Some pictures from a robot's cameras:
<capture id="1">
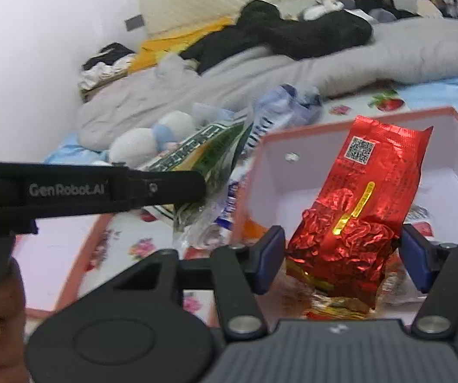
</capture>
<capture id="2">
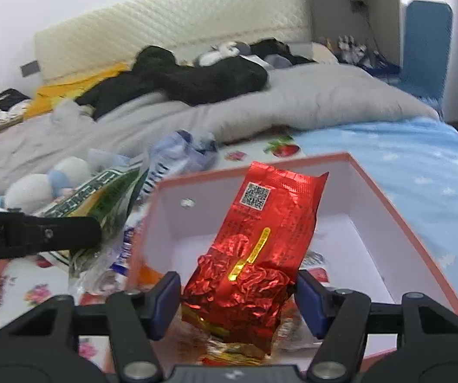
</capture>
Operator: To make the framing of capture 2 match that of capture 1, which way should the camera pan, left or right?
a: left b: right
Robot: a
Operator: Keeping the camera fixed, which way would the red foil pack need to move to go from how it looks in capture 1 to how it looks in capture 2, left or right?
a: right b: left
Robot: b
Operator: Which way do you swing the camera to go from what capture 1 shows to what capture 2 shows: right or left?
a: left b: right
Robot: b
